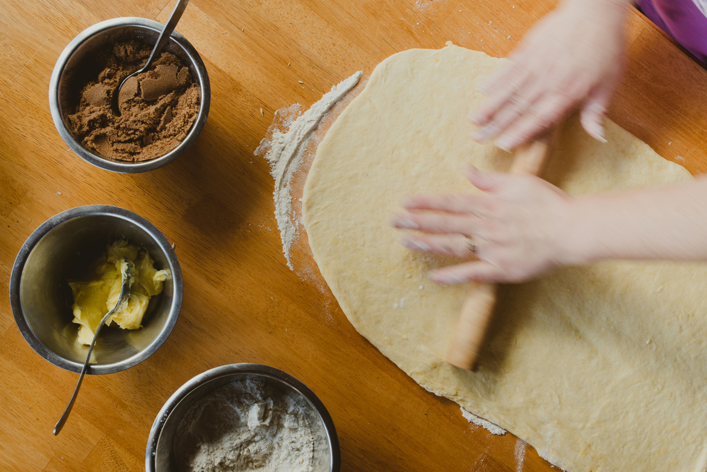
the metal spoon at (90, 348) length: 179 millimeters
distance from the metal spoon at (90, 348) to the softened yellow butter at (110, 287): 62 millimeters
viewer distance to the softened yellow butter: 485 millimeters
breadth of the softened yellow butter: 72 millimeters
